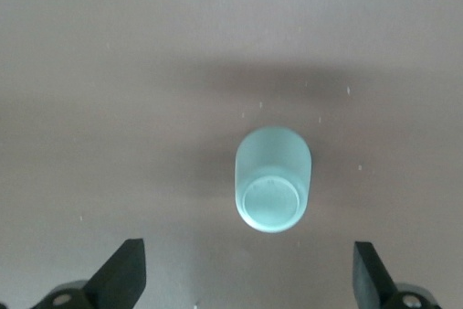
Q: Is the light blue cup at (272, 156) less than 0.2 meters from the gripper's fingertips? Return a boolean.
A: true
